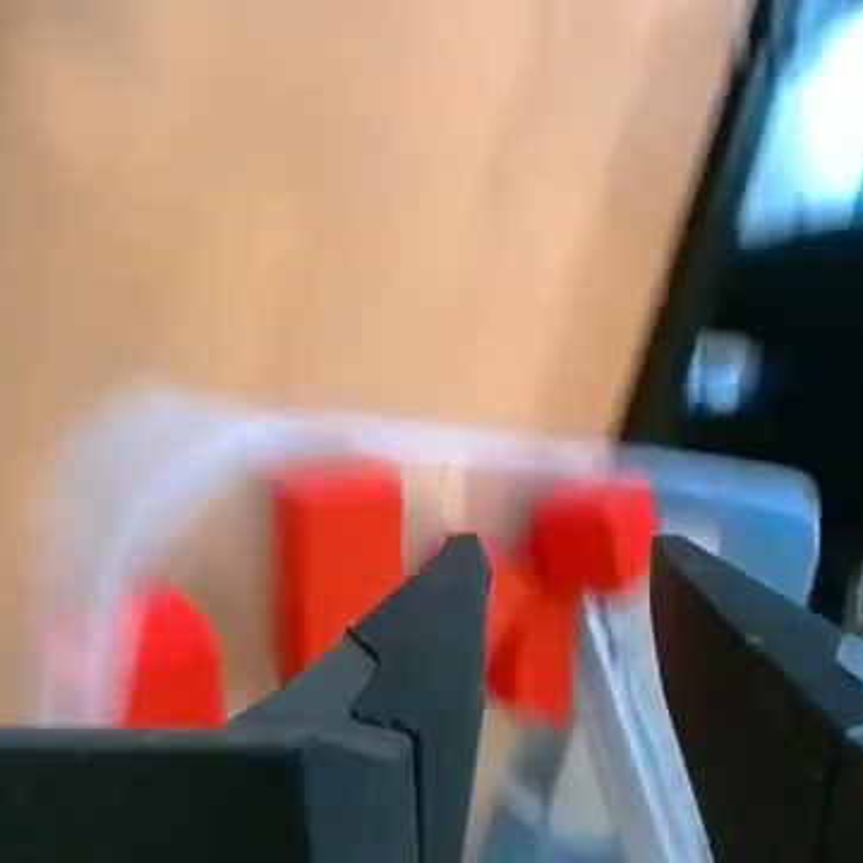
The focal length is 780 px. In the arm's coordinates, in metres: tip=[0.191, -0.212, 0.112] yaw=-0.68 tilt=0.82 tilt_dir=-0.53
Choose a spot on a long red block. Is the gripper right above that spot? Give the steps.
Long red block: at (341, 495)
Spot straight below the gripper: (186, 445)
Gap right in the picture ≈ 0.024 m
Gap up in the picture ≈ -0.012 m
Picture right, in the arm's axes = (cos(yaw), sin(yaw)) = (cos(-0.68), sin(-0.68)) = (0.778, -0.629)
Picture up, in the arm's axes = (-sin(yaw), cos(yaw)) = (0.629, 0.778)
Move = gap right * picture right + gap up * picture up = 0.024 * (0.778, -0.629) + (-0.012) * (0.629, 0.778) = (0.011, -0.024) m
Goal = tip + move = (0.191, -0.212) + (0.011, -0.024) = (0.202, -0.236) m
Distance to move = sqrt(0.011^2 + (-0.024)^2) = 0.026 m
Lined up (within 0.02 m)? 0.026 >= 0.02, so no
